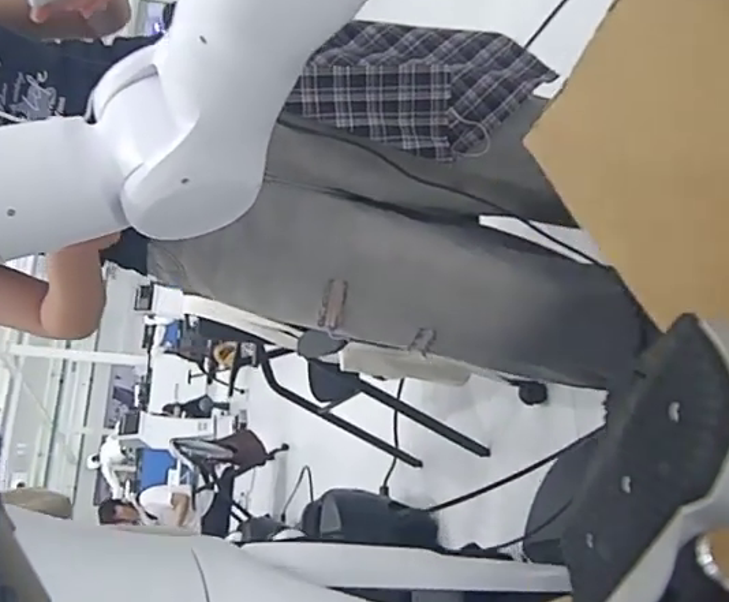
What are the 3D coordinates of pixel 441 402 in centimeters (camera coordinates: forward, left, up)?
(197.6, -21.2, -30.8)

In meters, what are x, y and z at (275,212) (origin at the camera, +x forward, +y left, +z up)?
(0.707, 0.103, 0.094)

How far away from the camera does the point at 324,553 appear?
1.624 feet

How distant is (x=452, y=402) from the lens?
6.330 ft

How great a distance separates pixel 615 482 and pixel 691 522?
2.2cm

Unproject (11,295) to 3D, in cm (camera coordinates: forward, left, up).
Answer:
(73.1, 42.0, 0.4)

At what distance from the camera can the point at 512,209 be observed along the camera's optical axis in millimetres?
804

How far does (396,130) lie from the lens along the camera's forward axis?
74.7cm

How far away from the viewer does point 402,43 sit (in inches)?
30.41

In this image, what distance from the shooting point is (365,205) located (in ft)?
2.440

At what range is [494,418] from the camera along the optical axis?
5.674 ft

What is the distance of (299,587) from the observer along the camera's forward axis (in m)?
0.430

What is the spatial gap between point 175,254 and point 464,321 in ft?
1.116

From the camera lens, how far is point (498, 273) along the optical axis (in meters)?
0.772
